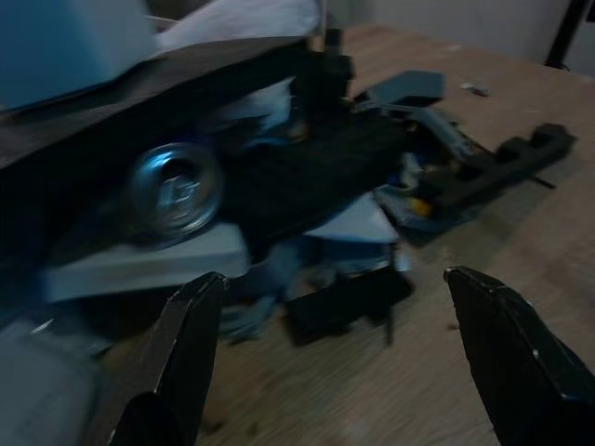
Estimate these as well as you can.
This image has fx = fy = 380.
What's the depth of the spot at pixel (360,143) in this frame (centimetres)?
About 34.0 cm.

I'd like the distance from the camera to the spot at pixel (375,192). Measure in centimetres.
About 32.3 cm.

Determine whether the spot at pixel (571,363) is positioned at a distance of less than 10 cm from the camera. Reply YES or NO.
YES.

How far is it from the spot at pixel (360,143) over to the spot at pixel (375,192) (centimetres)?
About 5.0 cm.

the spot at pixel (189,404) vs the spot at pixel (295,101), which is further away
The spot at pixel (295,101).

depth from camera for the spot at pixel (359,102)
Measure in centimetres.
About 41.6 cm.

